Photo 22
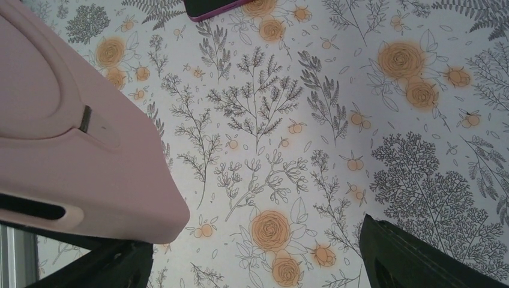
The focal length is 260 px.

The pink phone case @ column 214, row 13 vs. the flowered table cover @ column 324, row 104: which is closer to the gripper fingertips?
The flowered table cover
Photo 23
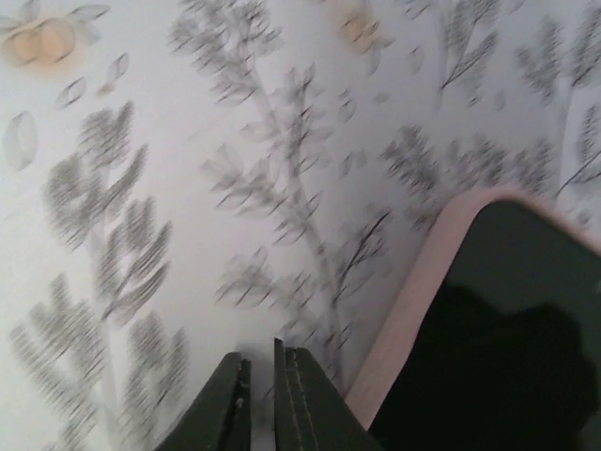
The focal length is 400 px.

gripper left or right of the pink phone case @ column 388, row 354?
Left
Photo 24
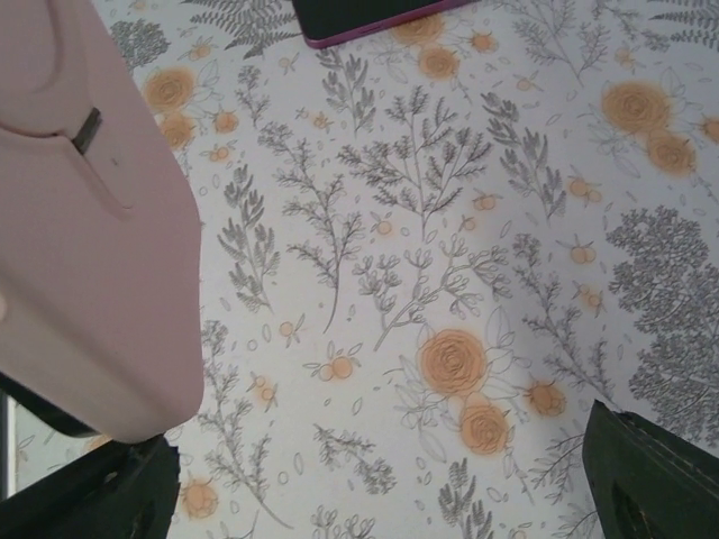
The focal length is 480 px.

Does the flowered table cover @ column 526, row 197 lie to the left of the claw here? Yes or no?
No
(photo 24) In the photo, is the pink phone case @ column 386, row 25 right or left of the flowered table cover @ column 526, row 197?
Left
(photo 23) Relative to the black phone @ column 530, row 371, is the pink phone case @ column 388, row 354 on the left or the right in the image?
Left
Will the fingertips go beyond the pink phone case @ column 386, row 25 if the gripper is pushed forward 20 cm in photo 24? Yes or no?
No
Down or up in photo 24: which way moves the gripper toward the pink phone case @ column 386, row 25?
Up
